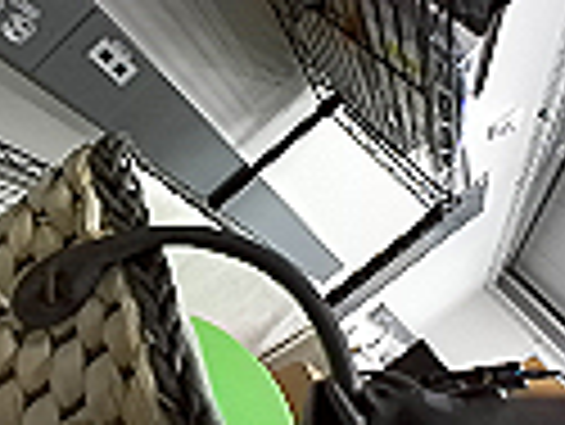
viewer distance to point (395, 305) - 115.4 in
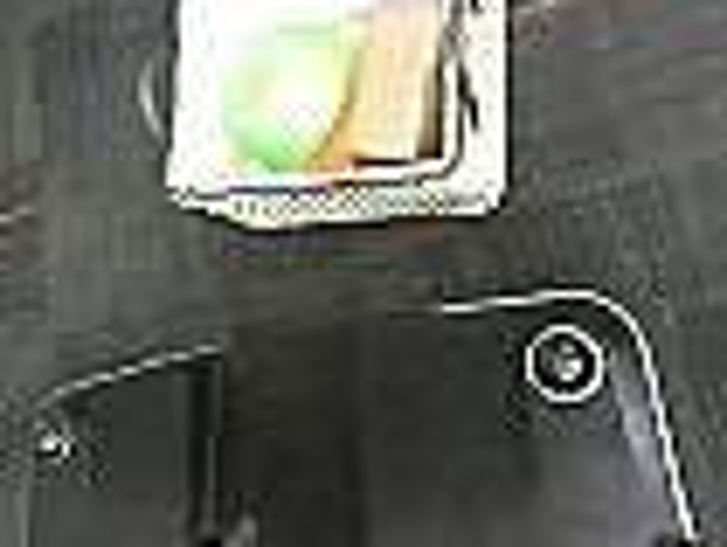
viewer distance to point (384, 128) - 25.7 in
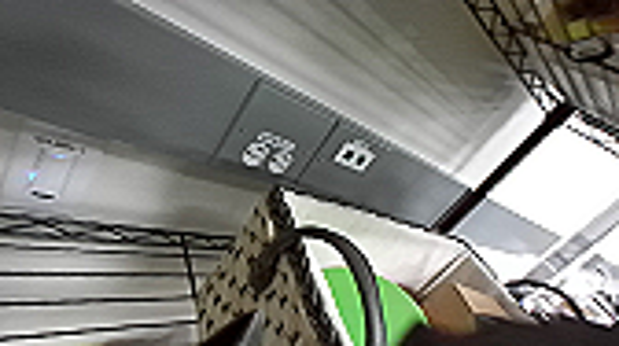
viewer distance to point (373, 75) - 18.8 in
